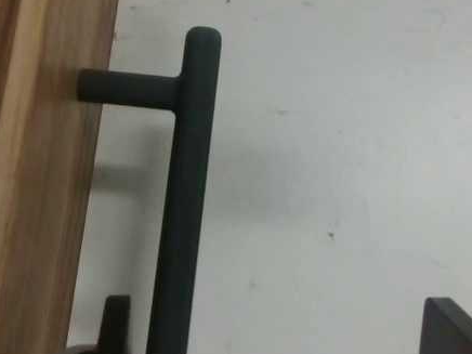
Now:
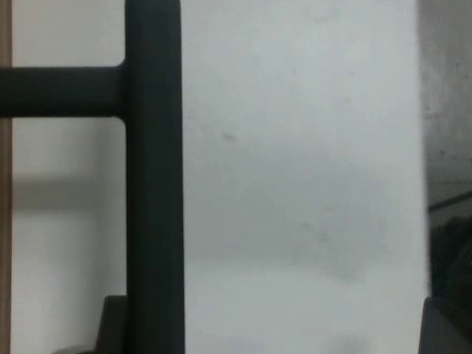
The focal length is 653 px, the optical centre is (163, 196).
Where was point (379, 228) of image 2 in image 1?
out of view
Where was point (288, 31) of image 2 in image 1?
out of view
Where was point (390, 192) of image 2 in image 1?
out of view
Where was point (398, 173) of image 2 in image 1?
out of view
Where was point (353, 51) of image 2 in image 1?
out of view
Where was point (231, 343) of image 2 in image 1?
out of view
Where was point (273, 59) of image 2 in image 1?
out of view
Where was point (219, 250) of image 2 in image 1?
out of view
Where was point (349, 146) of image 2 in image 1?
out of view
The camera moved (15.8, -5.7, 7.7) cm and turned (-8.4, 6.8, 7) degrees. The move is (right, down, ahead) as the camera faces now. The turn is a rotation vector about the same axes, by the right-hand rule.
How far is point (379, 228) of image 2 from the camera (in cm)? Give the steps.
In image 1: out of view, so can't triangulate
Depth by eye ≈ 25.1 cm
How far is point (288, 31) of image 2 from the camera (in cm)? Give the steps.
In image 1: out of view, so can't triangulate
Depth by eye ≈ 25.6 cm
